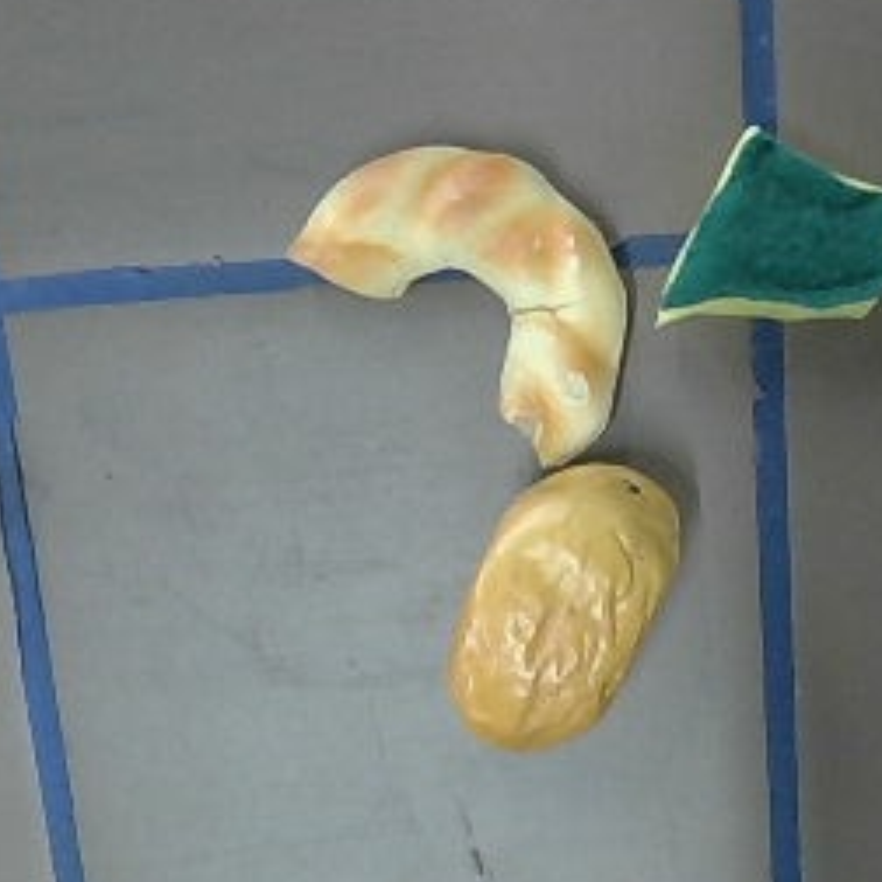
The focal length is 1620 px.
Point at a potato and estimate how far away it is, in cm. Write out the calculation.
Location: (582, 554)
Endpoints: (502, 743), (621, 466)
Size in pixels = √((621 - 502)² + (743 - 466)²) = 301 px
Actual size ≈ 8.7 cm
Distance from the camera = focal length × actual size / size in pixels = 1620 × 8.7 / 301 = 46.8 cm
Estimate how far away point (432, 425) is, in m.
0.51
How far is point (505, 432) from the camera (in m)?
0.51
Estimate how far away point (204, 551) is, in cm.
51.6
